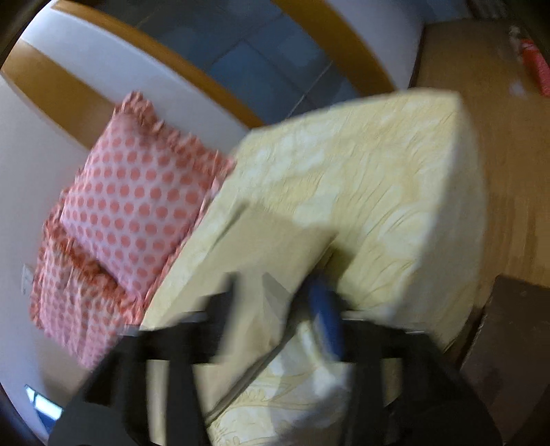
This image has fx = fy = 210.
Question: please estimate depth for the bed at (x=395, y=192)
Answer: 12.0 centimetres or so.

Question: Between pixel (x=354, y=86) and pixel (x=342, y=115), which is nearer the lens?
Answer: It's pixel (x=342, y=115).

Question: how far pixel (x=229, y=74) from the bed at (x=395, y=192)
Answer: roughly 110.5 centimetres

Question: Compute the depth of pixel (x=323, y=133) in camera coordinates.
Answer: About 22.7 centimetres from the camera.

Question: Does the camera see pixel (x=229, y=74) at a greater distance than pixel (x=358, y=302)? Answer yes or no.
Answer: Yes.

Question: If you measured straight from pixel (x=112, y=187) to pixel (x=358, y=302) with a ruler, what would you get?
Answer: Somewhere around 51.2 centimetres.

